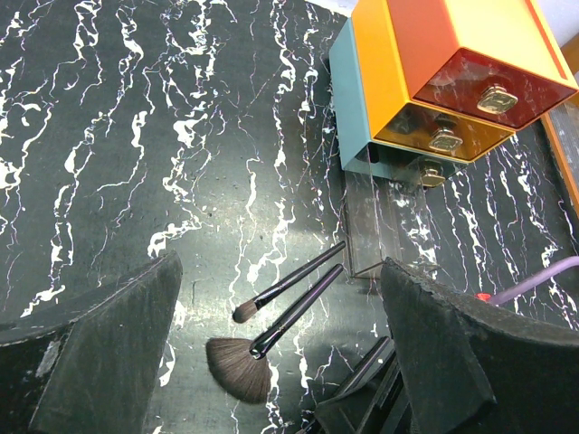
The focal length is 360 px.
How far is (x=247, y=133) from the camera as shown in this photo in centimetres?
46.6

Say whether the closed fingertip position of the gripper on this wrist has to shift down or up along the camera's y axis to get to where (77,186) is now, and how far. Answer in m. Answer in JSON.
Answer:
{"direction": "up", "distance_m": 0.053}

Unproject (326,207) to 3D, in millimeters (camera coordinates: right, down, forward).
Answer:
(57, -16, 464)

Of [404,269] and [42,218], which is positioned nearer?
[404,269]

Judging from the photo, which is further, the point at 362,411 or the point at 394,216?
the point at 394,216

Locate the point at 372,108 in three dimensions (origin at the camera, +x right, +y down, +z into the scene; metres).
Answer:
(0.112, -0.138, 0.440)

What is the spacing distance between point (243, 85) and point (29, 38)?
258 mm

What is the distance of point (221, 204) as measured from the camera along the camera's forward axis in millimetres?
411

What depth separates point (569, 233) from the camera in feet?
2.078

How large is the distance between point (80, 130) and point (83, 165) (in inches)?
1.72

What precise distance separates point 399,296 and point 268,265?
0.938 feet

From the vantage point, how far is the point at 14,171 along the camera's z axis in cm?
34.6

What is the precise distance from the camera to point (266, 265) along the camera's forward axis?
401 millimetres

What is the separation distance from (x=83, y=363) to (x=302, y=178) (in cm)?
40.6

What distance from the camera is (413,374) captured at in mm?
110

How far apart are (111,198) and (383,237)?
33.5cm

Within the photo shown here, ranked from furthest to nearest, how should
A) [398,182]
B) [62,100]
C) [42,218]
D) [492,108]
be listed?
[398,182], [62,100], [492,108], [42,218]

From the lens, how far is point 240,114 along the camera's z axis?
475 millimetres

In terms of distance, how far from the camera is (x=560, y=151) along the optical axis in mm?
706

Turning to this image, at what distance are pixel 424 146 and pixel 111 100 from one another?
1.266 ft

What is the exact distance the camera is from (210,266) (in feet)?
1.241

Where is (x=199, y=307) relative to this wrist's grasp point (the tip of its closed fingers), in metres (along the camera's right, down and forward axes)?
(-0.082, 0.070, 0.208)

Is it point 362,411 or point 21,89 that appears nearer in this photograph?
point 362,411

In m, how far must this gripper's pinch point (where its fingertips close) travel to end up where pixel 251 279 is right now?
0.246

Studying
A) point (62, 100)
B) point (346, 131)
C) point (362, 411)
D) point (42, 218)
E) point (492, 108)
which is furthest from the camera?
point (346, 131)

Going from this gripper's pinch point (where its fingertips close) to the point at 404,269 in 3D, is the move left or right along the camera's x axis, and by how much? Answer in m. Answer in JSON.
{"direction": "right", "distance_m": 0.044}

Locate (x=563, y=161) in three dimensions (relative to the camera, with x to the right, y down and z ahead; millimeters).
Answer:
(556, -115, 694)
